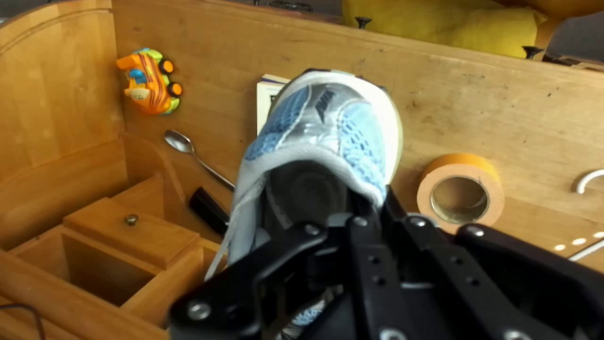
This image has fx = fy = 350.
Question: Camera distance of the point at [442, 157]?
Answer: 53.2 centimeters

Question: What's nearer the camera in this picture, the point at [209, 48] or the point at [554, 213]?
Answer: the point at [554, 213]

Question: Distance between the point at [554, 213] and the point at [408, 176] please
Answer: 21.3 centimeters

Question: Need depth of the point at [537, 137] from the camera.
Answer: 48.4 centimeters

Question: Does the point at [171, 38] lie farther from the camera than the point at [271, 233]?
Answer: yes

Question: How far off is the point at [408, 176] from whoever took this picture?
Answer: 57.3 centimeters

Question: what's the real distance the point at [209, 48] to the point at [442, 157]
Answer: 43.9 centimeters

